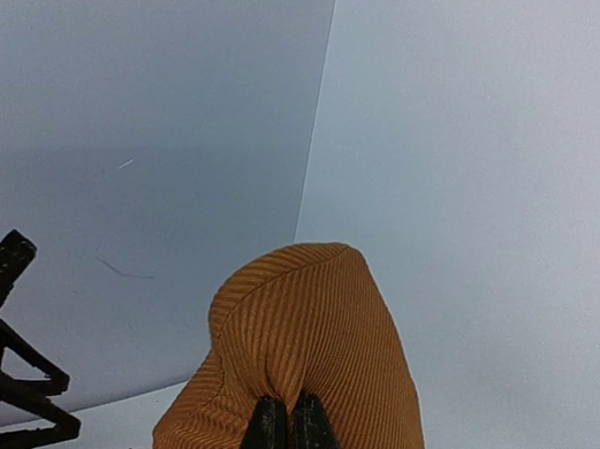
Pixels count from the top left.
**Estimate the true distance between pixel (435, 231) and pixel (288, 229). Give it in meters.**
~0.333 m

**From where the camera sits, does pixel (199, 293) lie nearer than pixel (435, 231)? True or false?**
false

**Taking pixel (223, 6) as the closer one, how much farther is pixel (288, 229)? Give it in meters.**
Something like 0.266 m.

